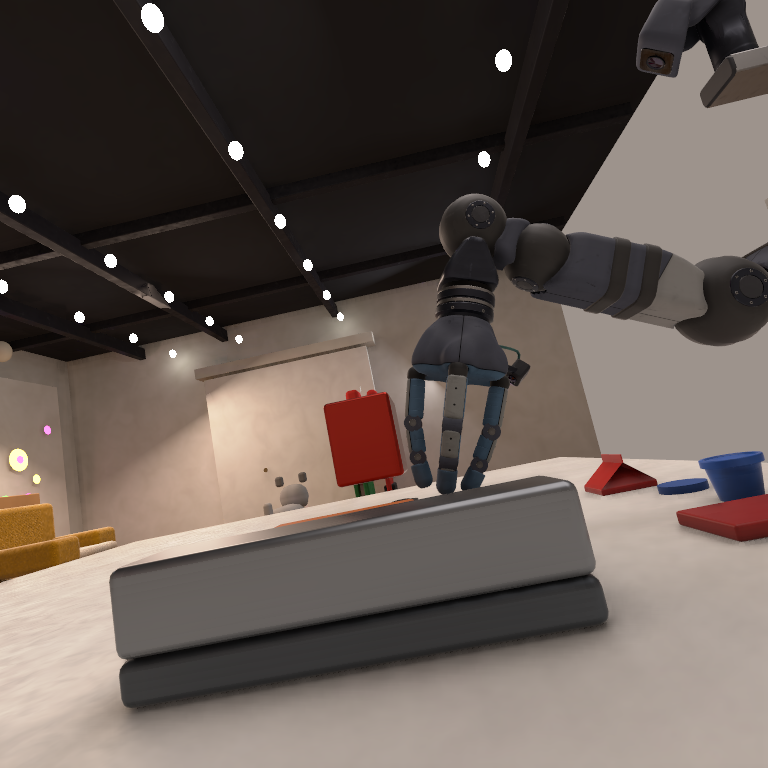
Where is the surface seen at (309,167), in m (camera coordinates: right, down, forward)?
(-0.606, -1.761, 3.906)

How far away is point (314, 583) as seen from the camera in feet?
1.017

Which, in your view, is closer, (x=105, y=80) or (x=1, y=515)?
(x=105, y=80)

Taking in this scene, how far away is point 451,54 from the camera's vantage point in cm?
307.0

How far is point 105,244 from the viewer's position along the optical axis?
13.830 ft

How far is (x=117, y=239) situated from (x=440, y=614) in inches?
186.82

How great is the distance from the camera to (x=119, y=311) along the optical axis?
592.7 centimetres

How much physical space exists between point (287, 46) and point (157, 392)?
220.99 inches

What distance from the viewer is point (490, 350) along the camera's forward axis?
448mm

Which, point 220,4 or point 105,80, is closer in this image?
point 220,4

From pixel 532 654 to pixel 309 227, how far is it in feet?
16.270

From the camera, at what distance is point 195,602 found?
315mm

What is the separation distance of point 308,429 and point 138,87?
4.484 metres

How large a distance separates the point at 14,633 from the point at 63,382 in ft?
25.787

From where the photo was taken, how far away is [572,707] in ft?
0.713

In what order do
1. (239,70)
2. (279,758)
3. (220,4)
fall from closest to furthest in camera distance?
(279,758) → (220,4) → (239,70)

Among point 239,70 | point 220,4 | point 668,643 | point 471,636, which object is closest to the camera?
point 668,643

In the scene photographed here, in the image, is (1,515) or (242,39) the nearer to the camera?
(242,39)

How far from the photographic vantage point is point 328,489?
21.269 ft

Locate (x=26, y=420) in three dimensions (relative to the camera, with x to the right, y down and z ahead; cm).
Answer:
(-463.2, 47.3, 622.2)

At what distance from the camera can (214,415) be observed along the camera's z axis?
676.8 centimetres

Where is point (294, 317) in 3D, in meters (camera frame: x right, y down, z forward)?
(-1.332, -0.989, 7.145)

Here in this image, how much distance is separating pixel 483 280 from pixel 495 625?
1.009ft
